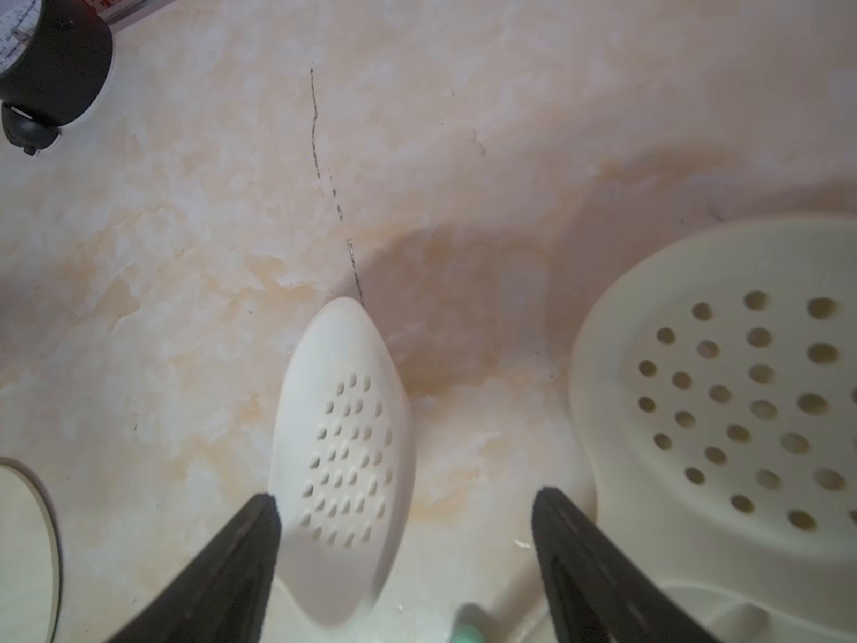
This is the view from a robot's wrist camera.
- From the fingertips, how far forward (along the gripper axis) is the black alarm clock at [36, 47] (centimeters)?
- 21.7 cm
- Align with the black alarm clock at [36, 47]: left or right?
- left
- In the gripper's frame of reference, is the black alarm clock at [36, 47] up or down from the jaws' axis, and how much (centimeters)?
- 12.9 cm up
